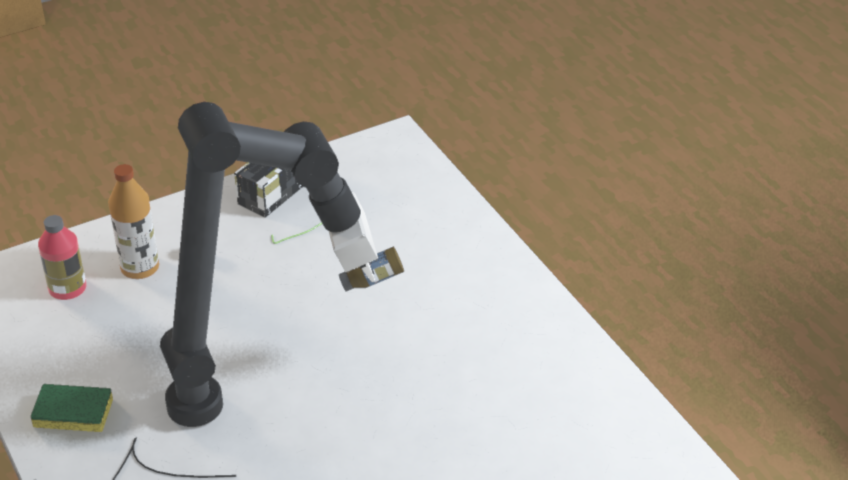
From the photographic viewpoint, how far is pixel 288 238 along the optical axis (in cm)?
263.5

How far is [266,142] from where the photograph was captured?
2063mm

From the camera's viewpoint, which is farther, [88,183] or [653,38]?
[653,38]

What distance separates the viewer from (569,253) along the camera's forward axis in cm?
388.2

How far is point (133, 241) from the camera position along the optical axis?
2505mm

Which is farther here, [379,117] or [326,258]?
[379,117]

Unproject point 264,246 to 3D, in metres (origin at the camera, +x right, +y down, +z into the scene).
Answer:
(-0.277, 0.011, 2.623)

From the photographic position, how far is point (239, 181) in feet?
8.737

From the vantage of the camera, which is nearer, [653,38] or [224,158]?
[224,158]

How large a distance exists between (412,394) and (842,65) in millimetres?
2601

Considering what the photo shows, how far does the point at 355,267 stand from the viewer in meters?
2.223

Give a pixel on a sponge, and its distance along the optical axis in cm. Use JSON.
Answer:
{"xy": [72, 407], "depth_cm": 231.0}

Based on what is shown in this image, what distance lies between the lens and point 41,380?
2.387m

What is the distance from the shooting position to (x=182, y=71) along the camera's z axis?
448.7cm

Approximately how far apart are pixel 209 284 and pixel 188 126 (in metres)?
0.266

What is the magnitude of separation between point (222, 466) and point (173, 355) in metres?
0.182

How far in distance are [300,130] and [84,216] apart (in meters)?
1.997

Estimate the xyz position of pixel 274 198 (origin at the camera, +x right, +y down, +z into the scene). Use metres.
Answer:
(-0.265, -0.074, 2.678)
